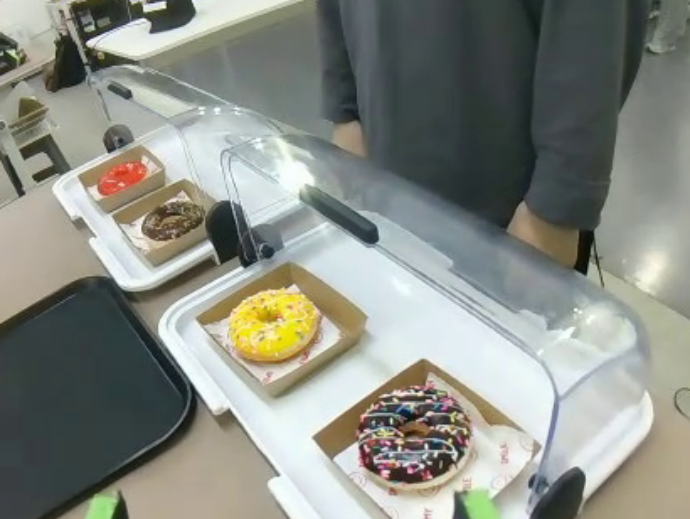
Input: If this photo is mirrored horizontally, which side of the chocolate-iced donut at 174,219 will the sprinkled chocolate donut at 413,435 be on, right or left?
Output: left
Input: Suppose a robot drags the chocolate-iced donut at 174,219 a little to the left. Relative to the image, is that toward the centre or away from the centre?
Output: away from the centre
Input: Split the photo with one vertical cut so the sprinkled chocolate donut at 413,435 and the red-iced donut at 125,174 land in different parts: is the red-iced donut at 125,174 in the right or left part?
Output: left
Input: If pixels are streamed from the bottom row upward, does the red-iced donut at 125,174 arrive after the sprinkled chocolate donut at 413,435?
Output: yes
